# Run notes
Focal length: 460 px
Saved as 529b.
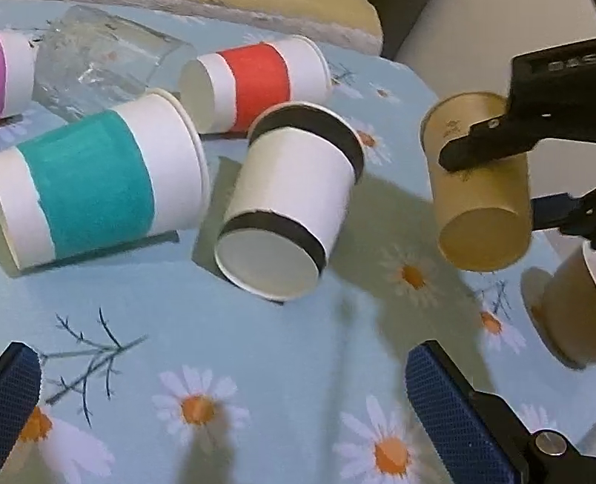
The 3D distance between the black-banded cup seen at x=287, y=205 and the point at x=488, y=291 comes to 21.4cm.
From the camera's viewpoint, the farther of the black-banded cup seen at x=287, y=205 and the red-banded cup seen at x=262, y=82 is the red-banded cup.
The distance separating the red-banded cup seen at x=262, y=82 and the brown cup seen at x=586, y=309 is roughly 29.6cm.
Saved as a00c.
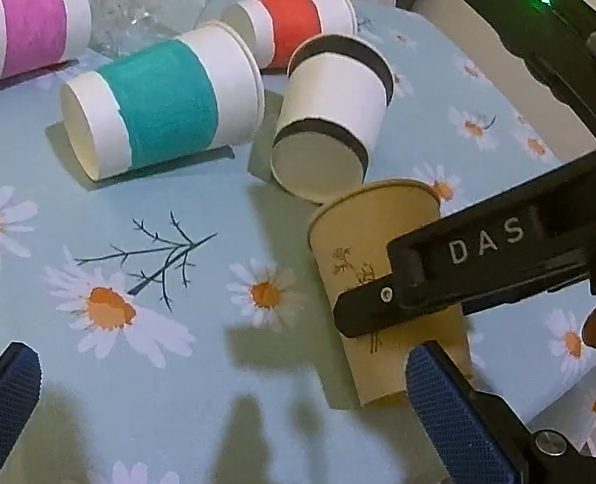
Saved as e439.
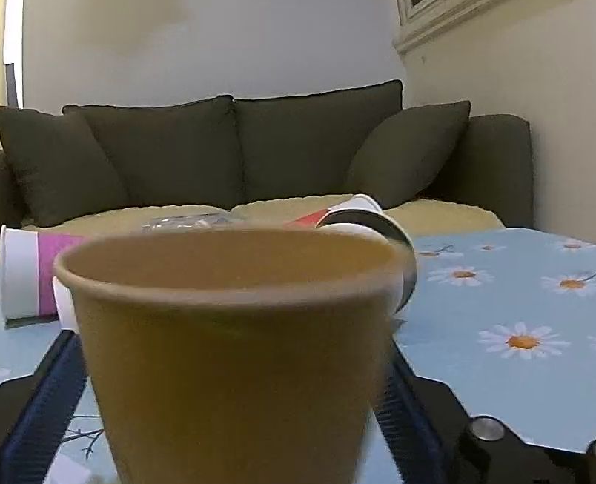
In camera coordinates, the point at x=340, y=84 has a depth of 152.2cm.
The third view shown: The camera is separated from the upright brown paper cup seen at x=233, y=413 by 6.6cm.
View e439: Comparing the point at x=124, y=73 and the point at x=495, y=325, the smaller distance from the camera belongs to the point at x=495, y=325.
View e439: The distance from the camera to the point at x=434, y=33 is 127.6cm.
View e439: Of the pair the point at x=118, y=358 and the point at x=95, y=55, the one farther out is the point at x=95, y=55.
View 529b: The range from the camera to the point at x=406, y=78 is 57.6cm.
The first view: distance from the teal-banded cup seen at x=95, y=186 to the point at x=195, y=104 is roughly 14.2cm
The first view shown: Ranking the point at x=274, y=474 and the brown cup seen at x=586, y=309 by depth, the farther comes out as the brown cup seen at x=586, y=309.
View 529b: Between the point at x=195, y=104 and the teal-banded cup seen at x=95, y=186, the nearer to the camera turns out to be the teal-banded cup seen at x=95, y=186.
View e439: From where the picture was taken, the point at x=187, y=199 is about 128.6cm away.
